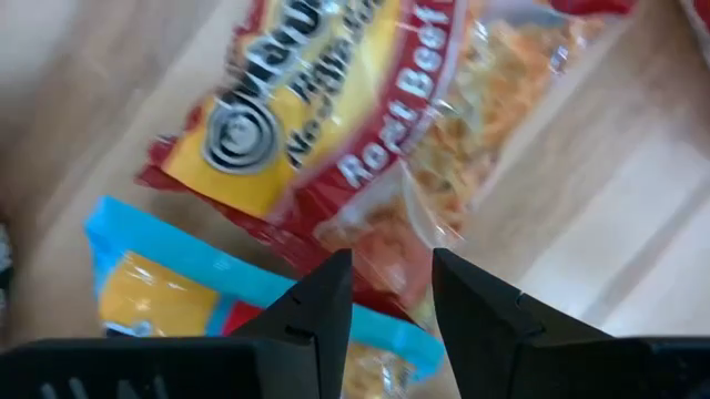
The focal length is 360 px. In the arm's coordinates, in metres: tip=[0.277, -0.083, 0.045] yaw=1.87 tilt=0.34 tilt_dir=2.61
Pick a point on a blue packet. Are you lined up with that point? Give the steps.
Blue packet: at (168, 278)
Going straight down, the gripper lands at: (389, 263)
Offset right in the image ~ -0.065 m
Offset up in the image ~ -0.002 m
Image right, in the arm's axes = (cos(yaw), sin(yaw)) = (cos(1.87), sin(1.87)) = (-0.295, 0.956)
Image up, in the arm's axes = (-sin(yaw), cos(yaw)) = (-0.956, -0.295)
Move = offset right * image right + offset up * image up = -0.065 * (-0.295, 0.956) + (-0.002) * (-0.956, -0.295) = (0.021, -0.062) m
Goal = tip + move = (0.277, -0.083) + (0.021, -0.062) = (0.298, -0.145) m
Length of the move = sqrt(0.021**2 + (-0.062)**2) = 0.065 m
Lined up (within 0.02 m)? 0.065 >= 0.02, so no
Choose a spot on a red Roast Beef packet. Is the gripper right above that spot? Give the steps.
Red Roast Beef packet: at (355, 133)
Going straight down, the gripper lands at: (389, 263)
Offset right in the image ~ -0.012 m
Offset up in the image ~ 0.039 m
Image right, in the arm's axes = (cos(yaw), sin(yaw)) = (cos(1.87), sin(1.87)) = (-0.295, 0.956)
Image up, in the arm's axes = (-sin(yaw), cos(yaw)) = (-0.956, -0.295)
Move = offset right * image right + offset up * image up = -0.012 * (-0.295, 0.956) + 0.039 * (-0.956, -0.295) = (-0.034, -0.023) m
Goal = tip + move = (0.277, -0.083) + (-0.034, -0.023) = (0.243, -0.106) m
Length of the move = sqrt((-0.034)**2 + (-0.023)**2) = 0.041 m
Lined up (within 0.02 m)? 0.041 >= 0.02, so no
